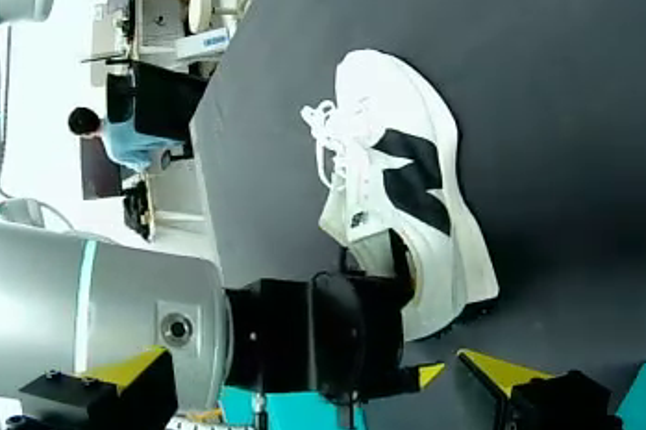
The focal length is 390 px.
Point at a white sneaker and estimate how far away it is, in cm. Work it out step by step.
Pixel: (385, 130)
Edge pixels: (322, 212), (456, 177)
Size in pixels = sqrt((456 - 322)^2 + (212 - 177)^2) = 138 px
Physical size ≈ 12.7 cm
Depth = focal length * physical size / size in pixels = 390 * 12.7 / 138 = 35.9 cm
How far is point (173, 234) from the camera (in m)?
3.105
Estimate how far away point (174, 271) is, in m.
0.193
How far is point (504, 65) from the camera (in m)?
0.286
